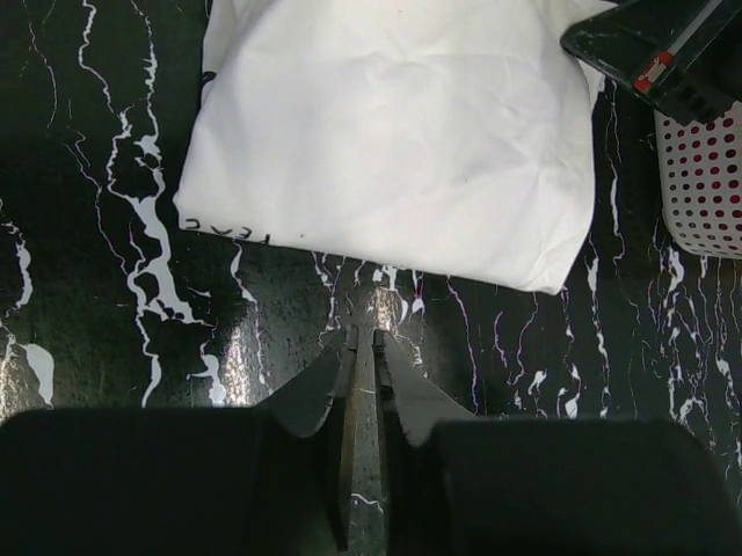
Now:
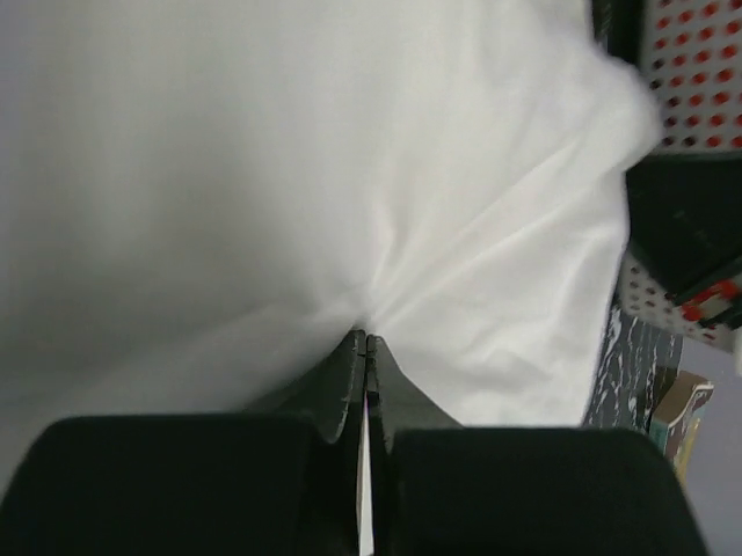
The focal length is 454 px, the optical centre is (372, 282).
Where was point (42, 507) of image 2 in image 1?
on the gripper
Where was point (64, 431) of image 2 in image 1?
on the gripper
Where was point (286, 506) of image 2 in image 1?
on the gripper
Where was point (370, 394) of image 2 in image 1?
on the gripper
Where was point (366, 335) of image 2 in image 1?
on the gripper
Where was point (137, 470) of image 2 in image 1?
on the gripper
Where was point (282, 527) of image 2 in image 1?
on the gripper
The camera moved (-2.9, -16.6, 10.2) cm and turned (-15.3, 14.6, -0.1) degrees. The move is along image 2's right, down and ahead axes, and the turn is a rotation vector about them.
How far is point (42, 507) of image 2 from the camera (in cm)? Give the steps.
In image 1: it moves with the camera, so can't triangulate
Depth by eye ≈ 3.0 cm
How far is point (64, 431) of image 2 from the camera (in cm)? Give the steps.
In image 1: it moves with the camera, so can't triangulate
Depth by eye ≈ 3.3 cm
